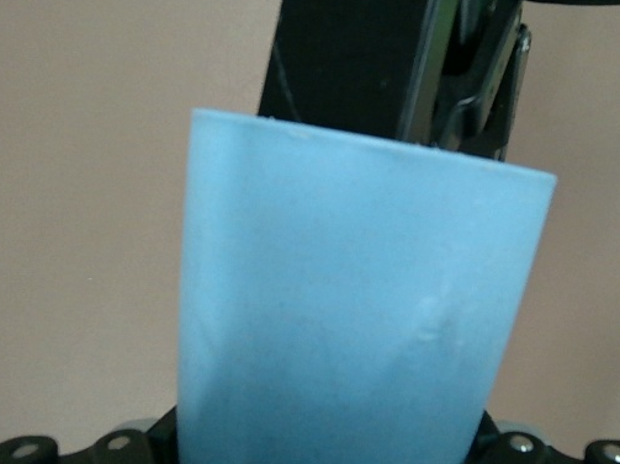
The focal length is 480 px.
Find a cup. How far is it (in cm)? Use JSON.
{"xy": [355, 266], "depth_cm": 8.6}
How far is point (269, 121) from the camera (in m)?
0.079
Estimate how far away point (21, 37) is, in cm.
39.6
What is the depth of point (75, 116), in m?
0.401
